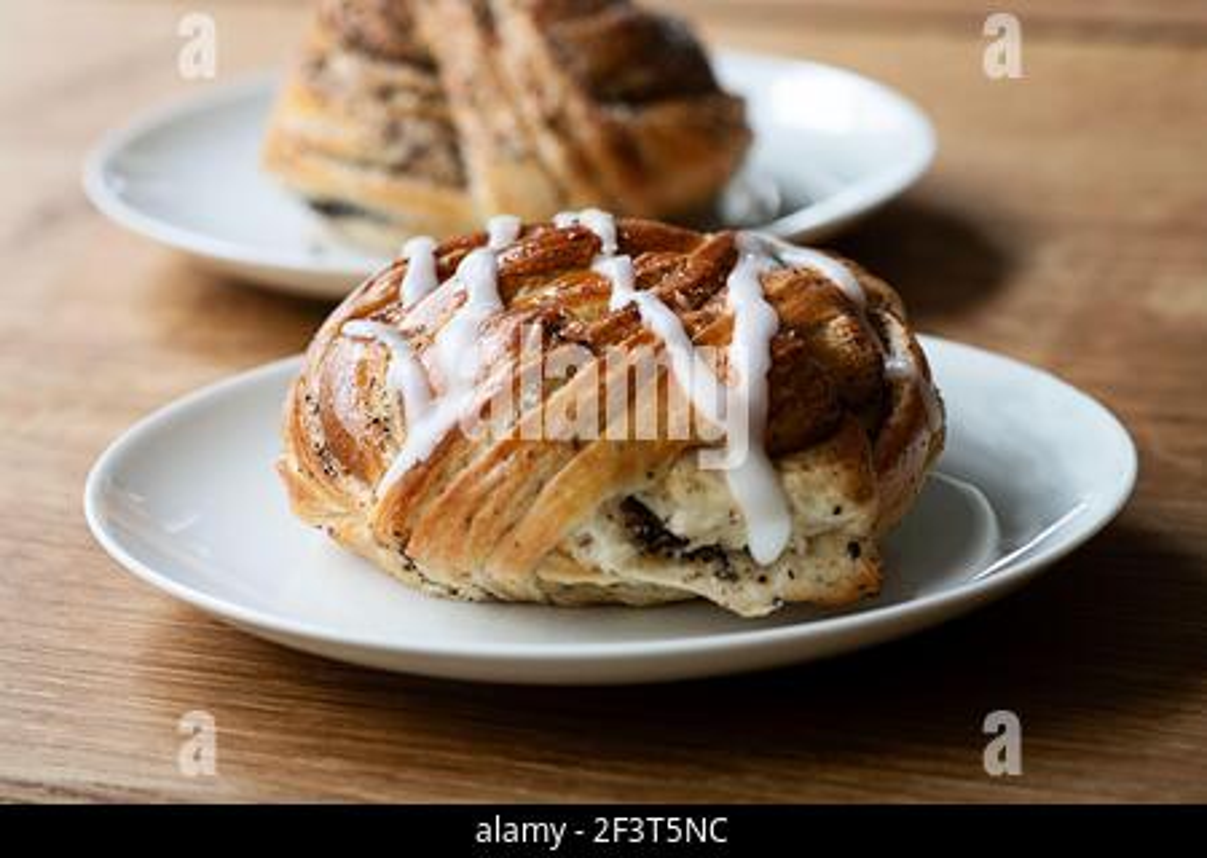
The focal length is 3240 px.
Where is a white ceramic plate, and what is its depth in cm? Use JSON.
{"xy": [360, 612], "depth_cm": 54.1}
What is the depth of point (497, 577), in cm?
52.6
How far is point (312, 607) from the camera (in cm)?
54.3
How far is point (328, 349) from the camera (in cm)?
56.4
